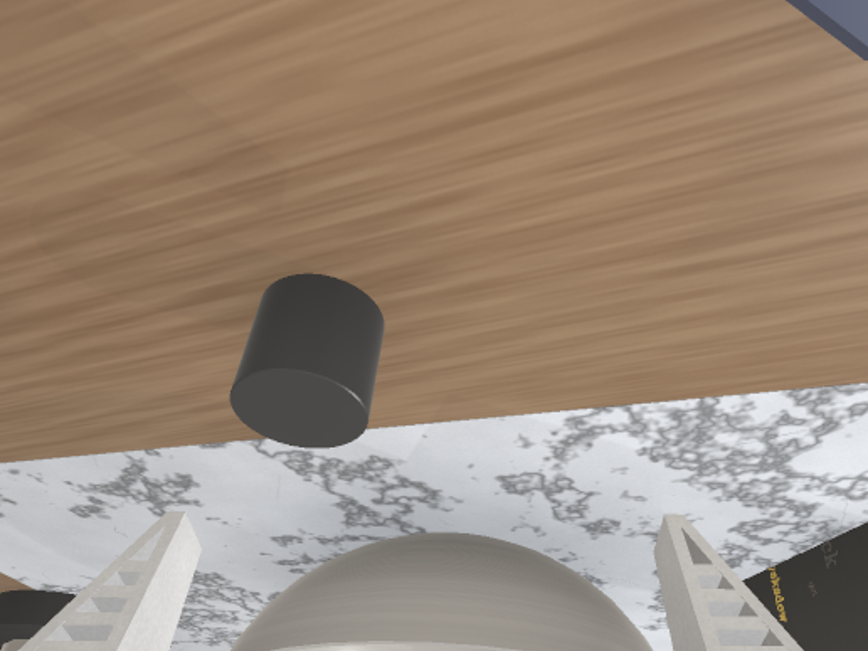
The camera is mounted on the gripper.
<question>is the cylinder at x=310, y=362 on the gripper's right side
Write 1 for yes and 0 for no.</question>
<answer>0</answer>
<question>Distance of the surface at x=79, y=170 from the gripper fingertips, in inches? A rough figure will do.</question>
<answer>Approximately 4 inches</answer>
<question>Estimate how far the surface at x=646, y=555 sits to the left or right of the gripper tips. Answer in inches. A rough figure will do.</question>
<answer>3 inches right</answer>
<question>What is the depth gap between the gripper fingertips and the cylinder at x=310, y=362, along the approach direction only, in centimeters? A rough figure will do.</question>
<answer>Approximately 3 centimeters</answer>
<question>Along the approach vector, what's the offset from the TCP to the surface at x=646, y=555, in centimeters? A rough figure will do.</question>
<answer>Approximately 8 centimeters</answer>
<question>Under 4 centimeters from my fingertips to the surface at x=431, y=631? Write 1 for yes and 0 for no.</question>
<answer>0</answer>
